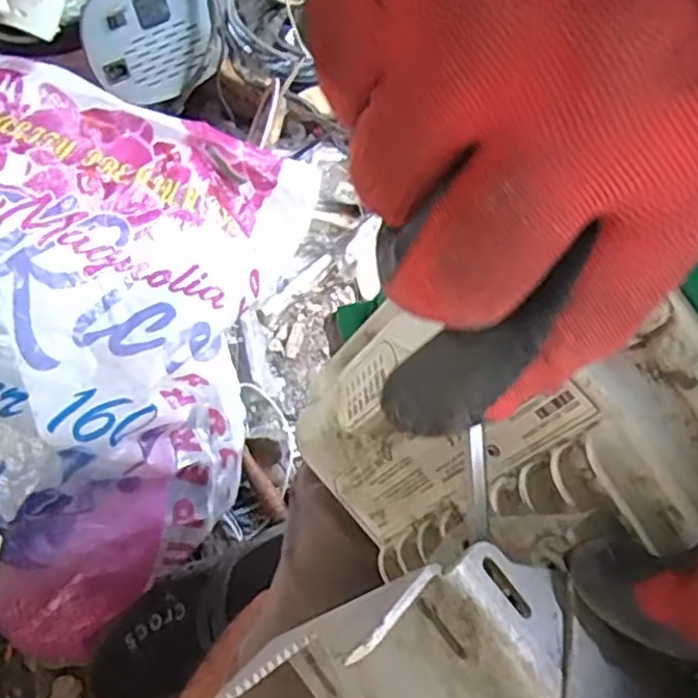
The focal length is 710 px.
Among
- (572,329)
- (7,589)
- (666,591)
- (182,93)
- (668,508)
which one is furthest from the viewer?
(182,93)

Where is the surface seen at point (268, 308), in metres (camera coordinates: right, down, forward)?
(-0.105, -0.053, 0.921)

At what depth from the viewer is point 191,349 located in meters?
0.67

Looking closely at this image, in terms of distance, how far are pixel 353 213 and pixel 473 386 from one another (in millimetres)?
831

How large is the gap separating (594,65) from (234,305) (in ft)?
2.09

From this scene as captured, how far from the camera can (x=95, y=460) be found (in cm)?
60.9

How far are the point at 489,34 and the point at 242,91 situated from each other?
0.95 meters

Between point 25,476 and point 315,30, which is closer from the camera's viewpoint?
point 315,30

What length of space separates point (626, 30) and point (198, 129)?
27.08 inches

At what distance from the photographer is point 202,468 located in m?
0.70

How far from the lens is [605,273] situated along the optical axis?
13.2cm

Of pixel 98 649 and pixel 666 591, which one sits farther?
pixel 98 649

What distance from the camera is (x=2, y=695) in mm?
730

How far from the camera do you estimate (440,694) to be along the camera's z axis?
0.20 m

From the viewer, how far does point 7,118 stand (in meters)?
0.67

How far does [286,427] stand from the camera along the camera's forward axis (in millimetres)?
851

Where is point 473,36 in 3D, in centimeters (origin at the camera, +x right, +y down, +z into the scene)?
(2.0, -5.0, 11.3)

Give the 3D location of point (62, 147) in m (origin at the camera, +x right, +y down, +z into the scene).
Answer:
(-0.284, -0.200, 0.684)

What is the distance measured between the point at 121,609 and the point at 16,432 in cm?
23.7

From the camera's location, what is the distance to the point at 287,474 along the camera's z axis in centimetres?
82.0

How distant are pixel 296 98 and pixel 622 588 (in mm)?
854

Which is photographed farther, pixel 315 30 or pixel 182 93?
pixel 182 93

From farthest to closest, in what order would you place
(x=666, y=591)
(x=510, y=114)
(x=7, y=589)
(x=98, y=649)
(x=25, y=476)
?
1. (x=98, y=649)
2. (x=7, y=589)
3. (x=25, y=476)
4. (x=666, y=591)
5. (x=510, y=114)
